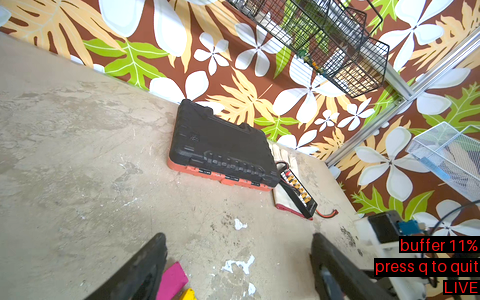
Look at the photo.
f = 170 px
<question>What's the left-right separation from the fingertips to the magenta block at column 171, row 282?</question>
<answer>0.085 meters left.</answer>
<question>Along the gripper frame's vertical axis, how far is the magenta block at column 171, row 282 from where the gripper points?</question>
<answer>0.152 meters down.</answer>
